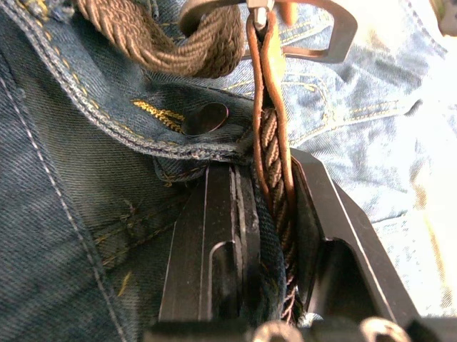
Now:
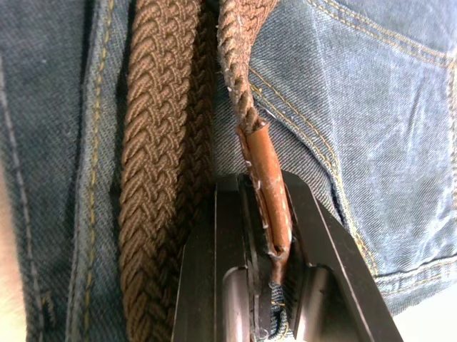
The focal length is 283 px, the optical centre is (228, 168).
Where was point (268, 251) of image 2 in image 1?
moved
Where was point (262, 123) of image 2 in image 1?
moved
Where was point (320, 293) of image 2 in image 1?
on the gripper
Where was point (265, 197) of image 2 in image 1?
moved
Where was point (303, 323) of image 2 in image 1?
on the gripper
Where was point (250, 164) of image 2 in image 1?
moved
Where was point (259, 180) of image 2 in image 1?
moved
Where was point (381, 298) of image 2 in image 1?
on the gripper
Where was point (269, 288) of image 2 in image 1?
on the gripper
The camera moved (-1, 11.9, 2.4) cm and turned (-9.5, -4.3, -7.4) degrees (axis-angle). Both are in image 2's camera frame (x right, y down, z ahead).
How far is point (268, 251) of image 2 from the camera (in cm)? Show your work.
In image 1: it moved, so can't triangulate
Estimated depth ≈ 6.0 cm
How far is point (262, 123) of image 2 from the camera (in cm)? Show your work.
In image 1: it moved, so can't triangulate
Estimated depth ≈ 6.6 cm
